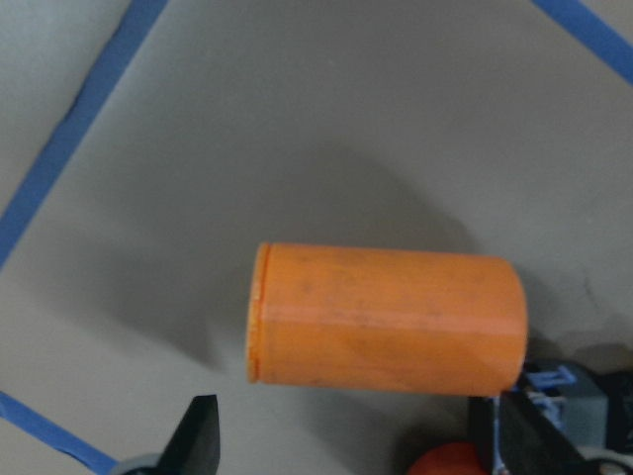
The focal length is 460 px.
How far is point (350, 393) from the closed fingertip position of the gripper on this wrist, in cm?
2.4

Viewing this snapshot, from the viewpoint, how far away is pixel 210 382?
18.2 cm

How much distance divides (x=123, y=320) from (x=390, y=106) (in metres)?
0.128

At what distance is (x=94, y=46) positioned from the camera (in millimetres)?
157

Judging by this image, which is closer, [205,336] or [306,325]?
[306,325]

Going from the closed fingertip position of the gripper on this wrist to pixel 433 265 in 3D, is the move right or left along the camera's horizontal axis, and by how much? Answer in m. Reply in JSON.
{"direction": "right", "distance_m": 0.023}

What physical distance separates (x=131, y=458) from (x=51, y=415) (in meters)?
0.036

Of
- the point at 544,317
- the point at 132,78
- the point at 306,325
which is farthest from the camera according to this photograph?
the point at 544,317

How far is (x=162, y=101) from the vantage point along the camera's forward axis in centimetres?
16.1

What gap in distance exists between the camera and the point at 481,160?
16.7 cm

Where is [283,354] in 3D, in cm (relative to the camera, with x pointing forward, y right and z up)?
(13.2, -1.0, -3.3)

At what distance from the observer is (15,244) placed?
16.9 cm

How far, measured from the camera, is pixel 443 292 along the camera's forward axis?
0.136 m

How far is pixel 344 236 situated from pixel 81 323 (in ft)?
0.348

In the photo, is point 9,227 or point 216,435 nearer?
point 216,435

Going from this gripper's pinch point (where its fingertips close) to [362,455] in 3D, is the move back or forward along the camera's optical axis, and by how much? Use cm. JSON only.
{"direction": "forward", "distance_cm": 2.9}

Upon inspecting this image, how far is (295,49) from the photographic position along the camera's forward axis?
0.520 ft

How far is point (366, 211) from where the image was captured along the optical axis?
0.170 meters

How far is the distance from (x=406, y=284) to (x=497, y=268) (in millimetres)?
32

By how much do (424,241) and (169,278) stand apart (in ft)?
0.319

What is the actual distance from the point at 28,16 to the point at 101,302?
0.103 m

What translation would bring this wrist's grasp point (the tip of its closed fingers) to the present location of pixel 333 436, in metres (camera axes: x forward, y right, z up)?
(0.027, -0.006, -0.023)

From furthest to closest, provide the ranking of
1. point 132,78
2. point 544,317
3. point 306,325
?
point 544,317 → point 132,78 → point 306,325

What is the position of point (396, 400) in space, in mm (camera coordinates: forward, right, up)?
(185, 31, -65)

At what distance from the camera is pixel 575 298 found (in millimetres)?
179

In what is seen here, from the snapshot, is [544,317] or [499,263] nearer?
[499,263]

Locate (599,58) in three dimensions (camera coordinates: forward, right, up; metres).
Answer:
(0.161, 0.099, 0.064)
